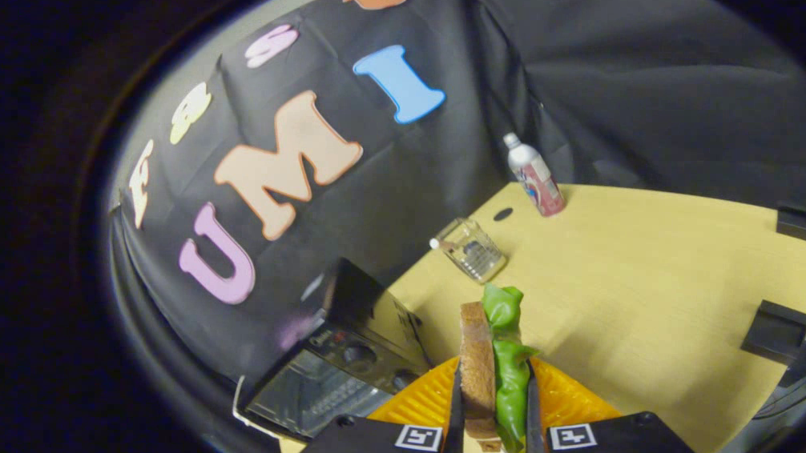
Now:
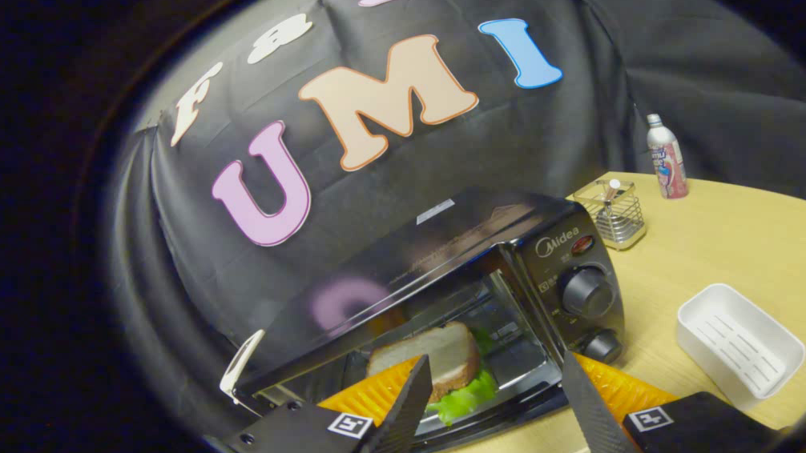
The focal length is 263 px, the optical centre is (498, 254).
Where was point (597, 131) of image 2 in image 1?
[490, 146]
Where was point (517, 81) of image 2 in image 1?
[397, 117]
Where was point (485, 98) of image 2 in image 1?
[368, 143]
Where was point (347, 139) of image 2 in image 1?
[262, 213]
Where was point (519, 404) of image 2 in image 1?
hidden
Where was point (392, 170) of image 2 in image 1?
[306, 230]
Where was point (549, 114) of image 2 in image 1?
[436, 142]
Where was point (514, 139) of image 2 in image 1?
[403, 176]
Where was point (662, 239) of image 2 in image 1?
[516, 273]
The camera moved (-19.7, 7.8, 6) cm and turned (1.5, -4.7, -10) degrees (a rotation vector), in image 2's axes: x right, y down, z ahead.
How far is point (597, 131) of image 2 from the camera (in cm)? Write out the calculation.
In image 1: (490, 146)
Lens distortion: too large to triangulate
Estimated depth: about 66.2 cm
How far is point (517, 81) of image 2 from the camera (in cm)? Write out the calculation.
In image 1: (397, 117)
Lens distortion: too large to triangulate
Estimated depth: about 54.5 cm
